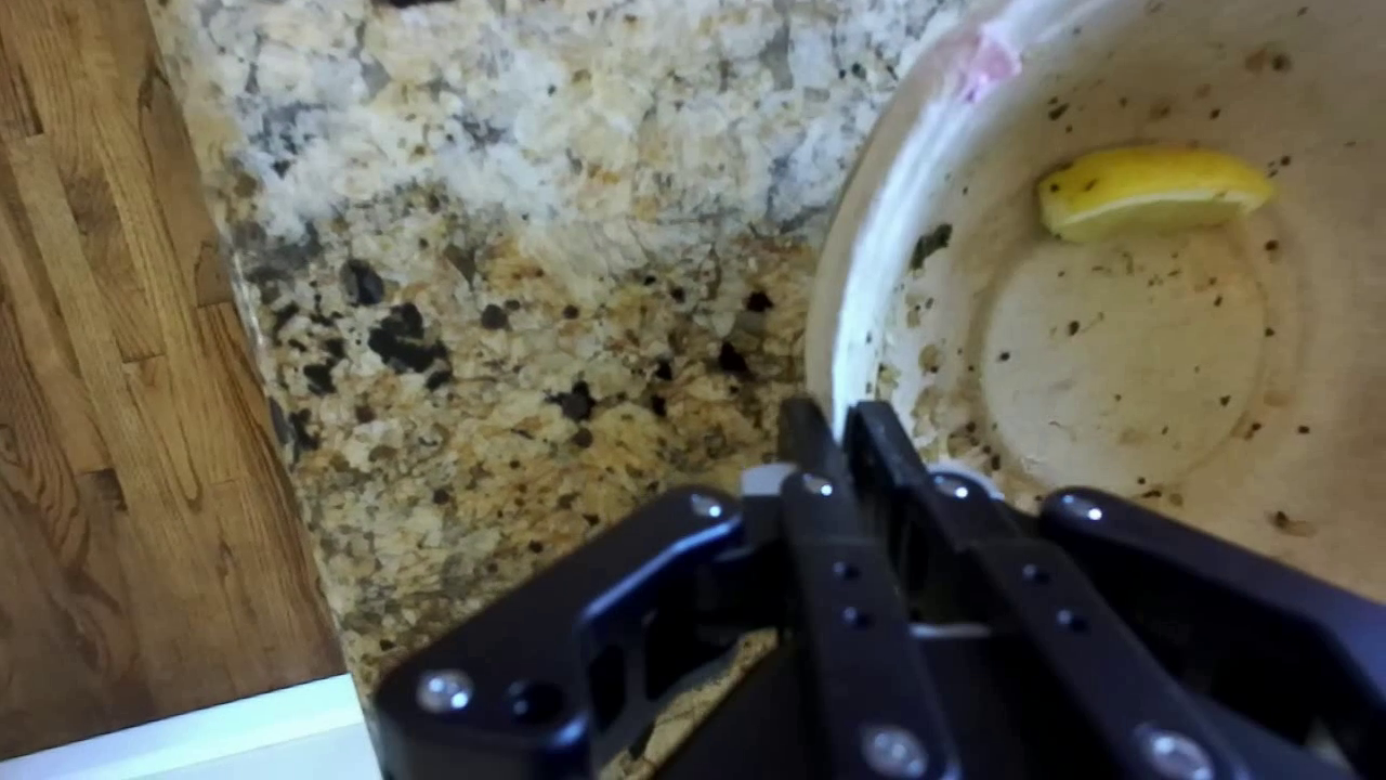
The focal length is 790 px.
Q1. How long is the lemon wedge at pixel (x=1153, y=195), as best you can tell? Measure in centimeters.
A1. It's about 5.6 centimeters long.

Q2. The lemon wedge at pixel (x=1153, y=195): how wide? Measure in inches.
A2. Something like 0.9 inches.

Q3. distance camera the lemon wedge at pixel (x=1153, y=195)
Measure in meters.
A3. Somewhere near 0.194 meters.

